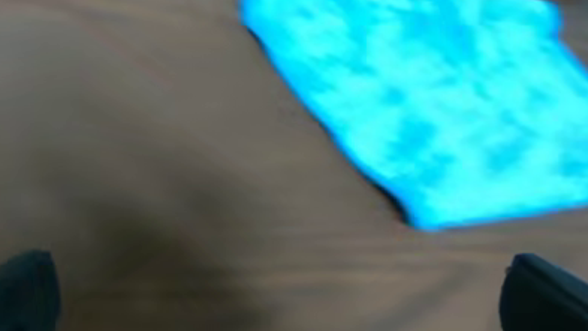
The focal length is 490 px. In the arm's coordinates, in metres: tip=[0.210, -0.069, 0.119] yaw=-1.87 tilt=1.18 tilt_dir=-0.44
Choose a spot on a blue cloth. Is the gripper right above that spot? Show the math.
Blue cloth: pixel (461, 108)
Where the gripper would land: below the image
Error right in the image: about 0.186 m
Error up in the image: about 0.190 m
Image right, in the arm's axes = (cos(yaw), sin(yaw)) = (cos(-1.87), sin(-1.87)) = (-0.295, -0.956)
Image up, in the arm's axes = (-sin(yaw), cos(yaw)) = (0.956, -0.295)
Move = error right * image right + error up * image up = 0.186 * (-0.295, -0.956) + 0.190 * (0.956, -0.295) = (0.127, -0.234) m
Goal = tip + move = (0.210, -0.069) + (0.127, -0.234) = (0.337, -0.303) m
Length of the move = sqrt(0.127^2 + (-0.234)^2) = 0.266 m
Lined up (within 0.02 m)? 0.266 >= 0.02, so no
